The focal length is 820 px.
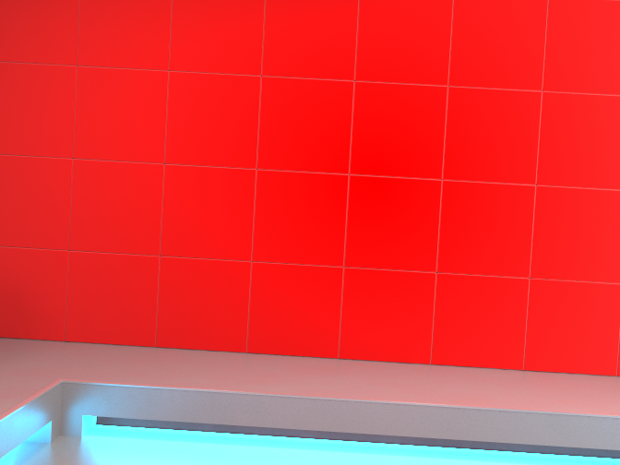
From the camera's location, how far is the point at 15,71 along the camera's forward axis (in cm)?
448

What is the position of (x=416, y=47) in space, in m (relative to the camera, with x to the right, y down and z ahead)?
(0.57, -0.98, 4.31)

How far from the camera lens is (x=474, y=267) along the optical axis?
4.36 meters

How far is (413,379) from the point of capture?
4.06 meters

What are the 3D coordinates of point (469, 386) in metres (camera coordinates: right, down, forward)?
(0.78, 0.75, 3.98)

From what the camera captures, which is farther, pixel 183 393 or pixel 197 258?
pixel 197 258

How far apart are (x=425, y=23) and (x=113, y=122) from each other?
5.77 ft

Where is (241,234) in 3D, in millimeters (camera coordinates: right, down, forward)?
(-369, 12, 4446)

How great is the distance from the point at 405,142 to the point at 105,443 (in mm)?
2102

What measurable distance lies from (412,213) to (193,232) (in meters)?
1.19

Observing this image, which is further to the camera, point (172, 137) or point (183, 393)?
point (172, 137)

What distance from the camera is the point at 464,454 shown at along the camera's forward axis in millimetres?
3732

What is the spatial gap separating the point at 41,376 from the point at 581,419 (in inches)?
95.5

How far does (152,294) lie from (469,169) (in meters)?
1.84

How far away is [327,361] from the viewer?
4384mm

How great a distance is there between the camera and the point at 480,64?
4.29 m

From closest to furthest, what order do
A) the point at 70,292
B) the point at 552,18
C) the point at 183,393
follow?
the point at 183,393 < the point at 552,18 < the point at 70,292

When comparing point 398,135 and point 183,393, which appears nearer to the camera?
point 183,393

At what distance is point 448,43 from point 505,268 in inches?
48.7

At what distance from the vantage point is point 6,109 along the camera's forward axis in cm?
450

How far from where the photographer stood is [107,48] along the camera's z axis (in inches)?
175

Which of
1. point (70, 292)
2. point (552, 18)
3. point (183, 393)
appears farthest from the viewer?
point (70, 292)

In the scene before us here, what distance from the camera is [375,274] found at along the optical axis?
440 centimetres
